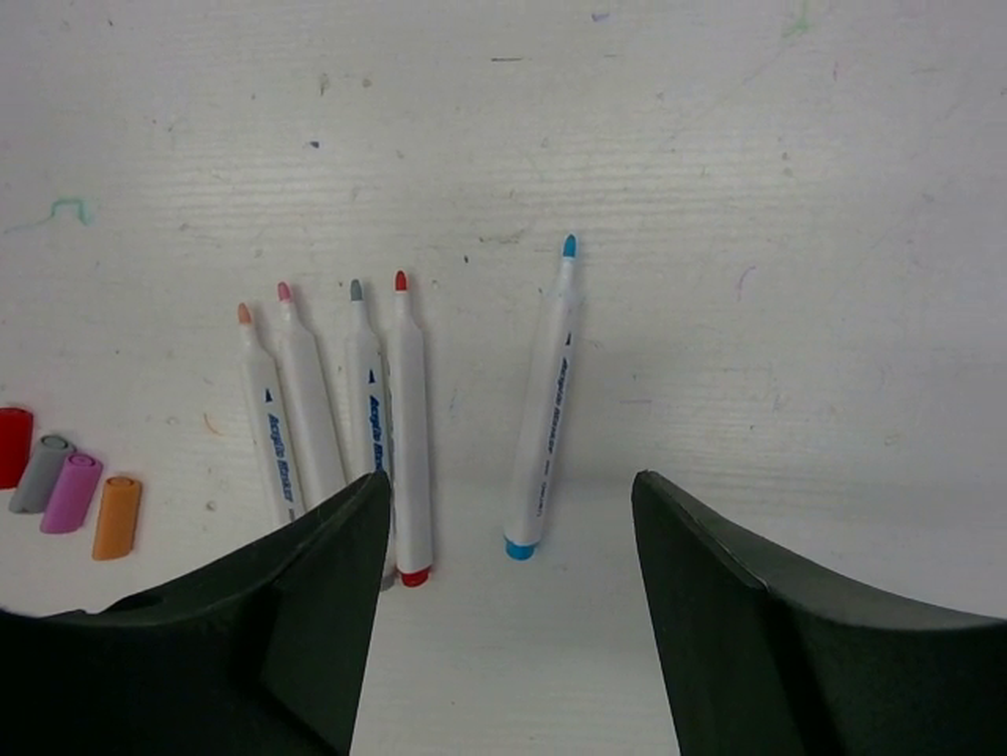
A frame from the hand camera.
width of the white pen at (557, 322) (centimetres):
1.4
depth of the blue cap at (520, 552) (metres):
0.218
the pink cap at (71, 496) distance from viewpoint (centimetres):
23.4
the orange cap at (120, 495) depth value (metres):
0.233
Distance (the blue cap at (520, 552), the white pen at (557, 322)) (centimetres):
8.1
